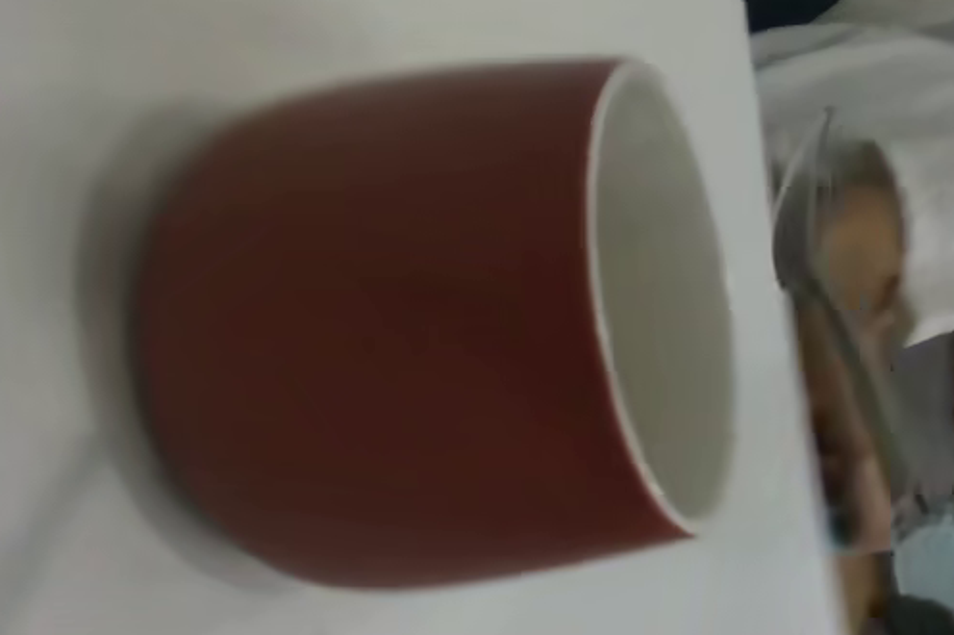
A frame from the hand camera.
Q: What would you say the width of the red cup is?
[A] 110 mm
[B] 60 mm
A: A
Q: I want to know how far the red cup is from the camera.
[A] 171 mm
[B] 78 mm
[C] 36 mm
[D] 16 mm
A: A
